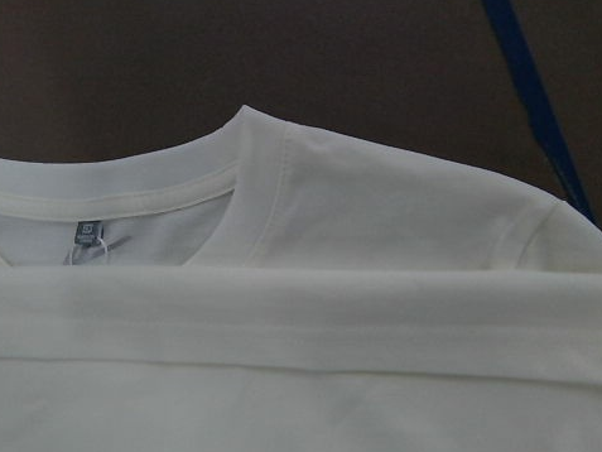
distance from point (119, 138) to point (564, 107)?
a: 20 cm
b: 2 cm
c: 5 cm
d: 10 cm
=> a
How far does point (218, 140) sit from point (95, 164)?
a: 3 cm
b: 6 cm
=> b
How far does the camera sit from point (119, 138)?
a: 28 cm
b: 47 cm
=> a
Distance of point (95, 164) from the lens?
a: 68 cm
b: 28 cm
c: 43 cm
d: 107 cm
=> b
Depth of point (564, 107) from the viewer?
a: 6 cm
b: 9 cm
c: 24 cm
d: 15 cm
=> c
